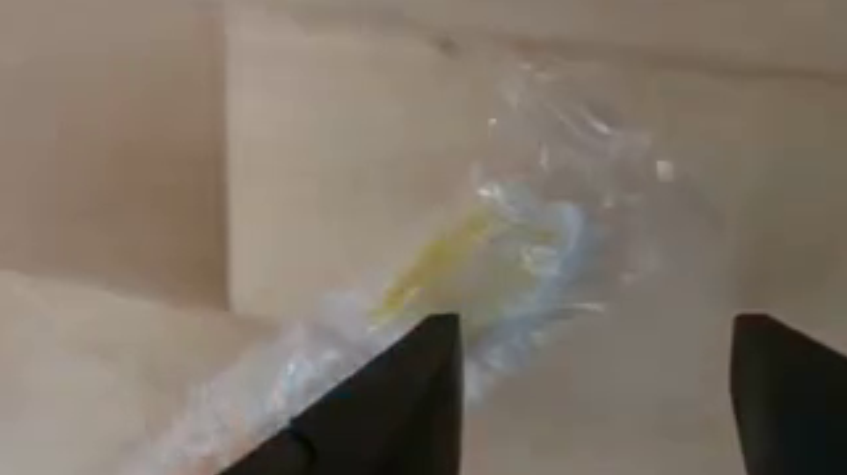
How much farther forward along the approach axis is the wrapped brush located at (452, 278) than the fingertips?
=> 13 mm
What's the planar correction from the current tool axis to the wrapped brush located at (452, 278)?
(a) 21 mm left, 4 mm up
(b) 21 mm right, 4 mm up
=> a
